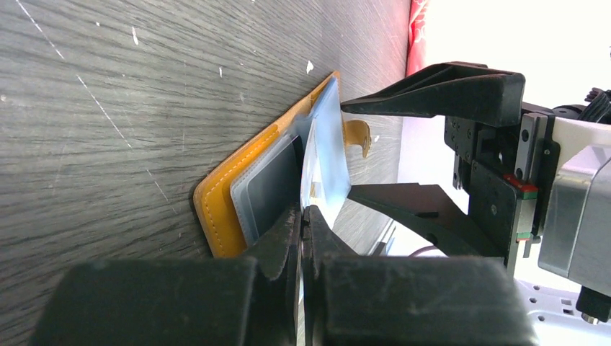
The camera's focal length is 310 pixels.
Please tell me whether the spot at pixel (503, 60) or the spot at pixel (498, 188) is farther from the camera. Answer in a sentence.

The spot at pixel (503, 60) is further away.

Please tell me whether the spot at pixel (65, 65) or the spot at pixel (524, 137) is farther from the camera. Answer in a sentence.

The spot at pixel (524, 137) is further away.

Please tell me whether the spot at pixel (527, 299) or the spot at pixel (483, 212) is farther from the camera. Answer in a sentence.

The spot at pixel (527, 299) is further away.

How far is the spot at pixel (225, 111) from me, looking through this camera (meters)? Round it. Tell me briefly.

Close to 0.12 m.

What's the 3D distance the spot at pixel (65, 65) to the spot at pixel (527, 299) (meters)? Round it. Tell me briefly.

Around 0.43 m, point to point.

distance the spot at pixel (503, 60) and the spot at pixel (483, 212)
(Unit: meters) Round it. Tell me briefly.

Around 0.55 m, point to point.

